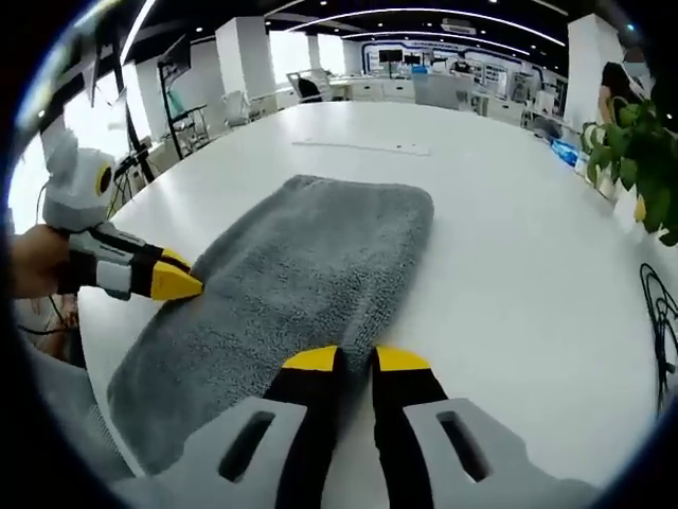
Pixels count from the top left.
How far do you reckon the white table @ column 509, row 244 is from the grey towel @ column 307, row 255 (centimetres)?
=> 19.9
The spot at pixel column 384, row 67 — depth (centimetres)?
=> 412.8
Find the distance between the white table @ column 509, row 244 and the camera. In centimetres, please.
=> 19.0
